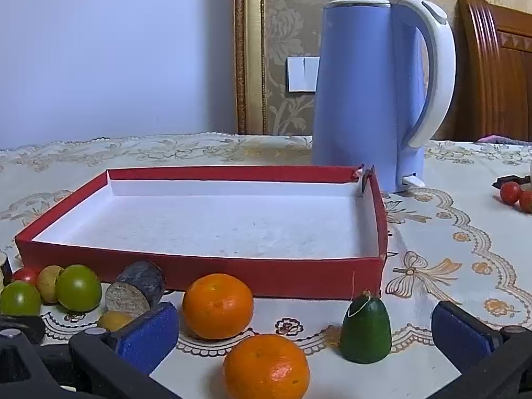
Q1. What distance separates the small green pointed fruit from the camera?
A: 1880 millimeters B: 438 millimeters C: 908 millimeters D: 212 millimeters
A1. D: 212 millimeters

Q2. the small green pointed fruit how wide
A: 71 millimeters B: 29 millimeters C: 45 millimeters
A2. B: 29 millimeters

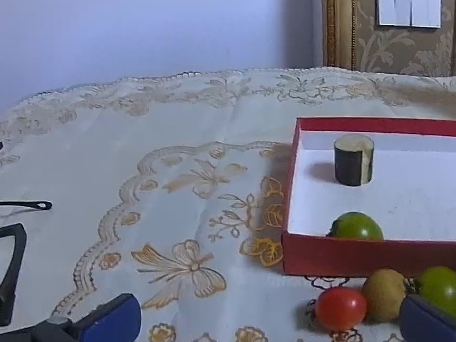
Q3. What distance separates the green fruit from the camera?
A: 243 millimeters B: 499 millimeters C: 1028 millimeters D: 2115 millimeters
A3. A: 243 millimeters

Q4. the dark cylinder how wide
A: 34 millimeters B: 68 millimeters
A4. A: 34 millimeters

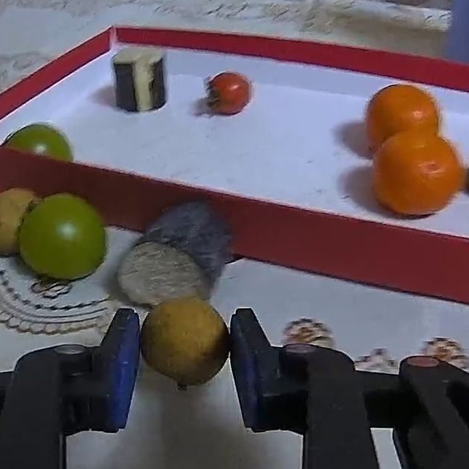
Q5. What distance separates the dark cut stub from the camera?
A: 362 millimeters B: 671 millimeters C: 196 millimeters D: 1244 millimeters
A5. C: 196 millimeters

